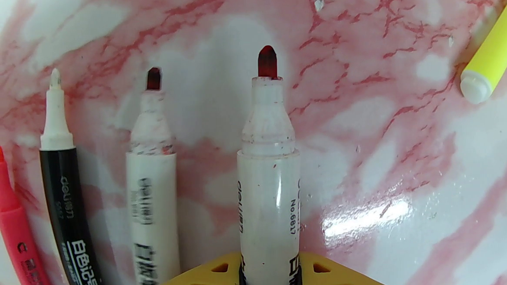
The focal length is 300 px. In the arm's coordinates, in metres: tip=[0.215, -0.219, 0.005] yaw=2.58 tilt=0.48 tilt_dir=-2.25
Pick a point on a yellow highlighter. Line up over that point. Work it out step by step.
Yellow highlighter: pixel (481, 74)
Spot straight below the gripper: (254, 254)
Offset right in the image ≈ 0.085 m
Offset up in the image ≈ 0.064 m
Image right, in the arm's axes = (cos(yaw), sin(yaw)) = (cos(2.58), sin(2.58)) = (-0.846, 0.533)
Image up, in the arm's axes = (-sin(yaw), cos(yaw)) = (-0.533, -0.846)
Move = offset right × image right + offset up × image up = 0.085 × (-0.846, 0.533) + 0.064 × (-0.533, -0.846) = (-0.106, -0.009) m
New position = tip + move = (0.215, -0.219) + (-0.106, -0.009) = (0.109, -0.228) m
Length of the move = √((-0.106)² + (-0.009)²) = 0.106 m
Lined up already (within 0.02 m)? 0.106 ≥ 0.02, so no
